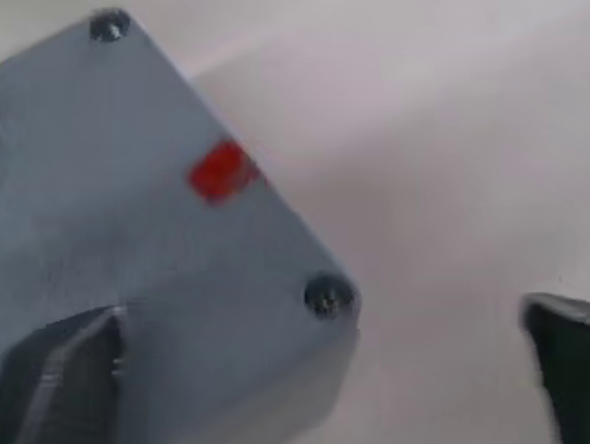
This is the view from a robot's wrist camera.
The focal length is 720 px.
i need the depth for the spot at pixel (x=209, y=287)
10.8 cm
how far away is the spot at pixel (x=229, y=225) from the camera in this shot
11.4 cm
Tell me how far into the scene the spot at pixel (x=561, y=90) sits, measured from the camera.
19.6 cm
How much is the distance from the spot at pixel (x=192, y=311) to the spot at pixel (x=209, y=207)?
1.9 cm
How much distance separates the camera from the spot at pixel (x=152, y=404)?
9.8 cm
